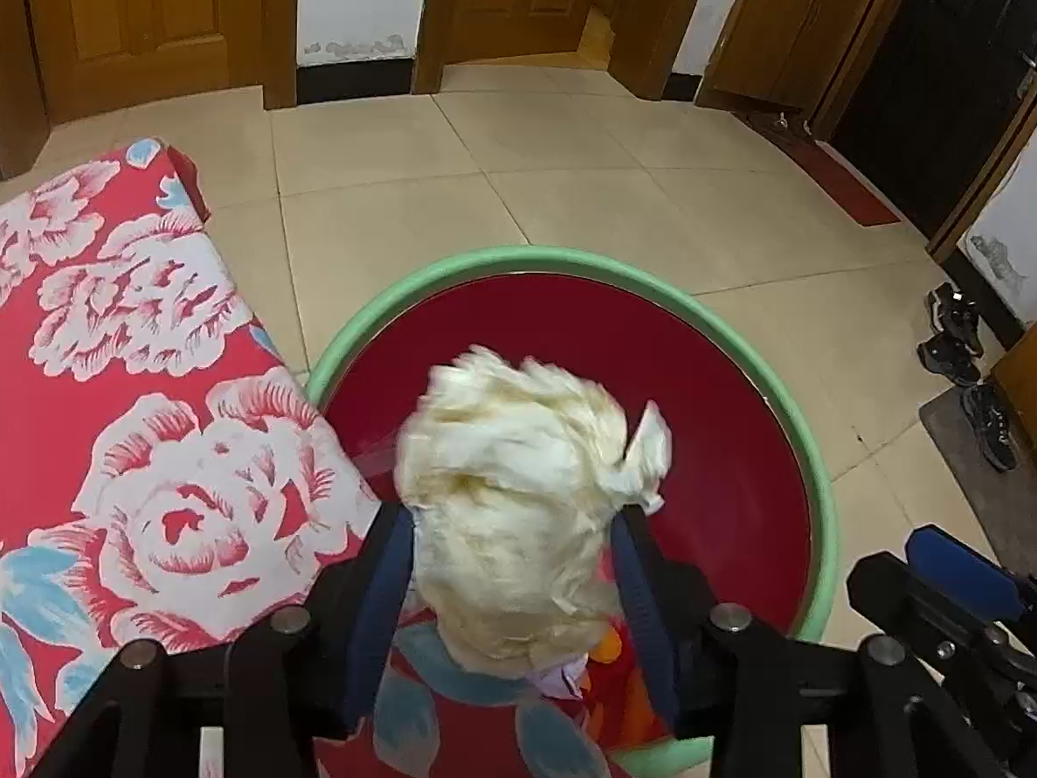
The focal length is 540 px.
<question>Compute the depth of the white tissue at pixel x=517, y=469 in camera coordinates. [cm] Roughly is fine.</question>
<answer>11 cm</answer>
<question>What gripper opening do I need for the white tissue at pixel x=517, y=469 (cm)? Roughly is fine.</question>
<answer>5 cm</answer>
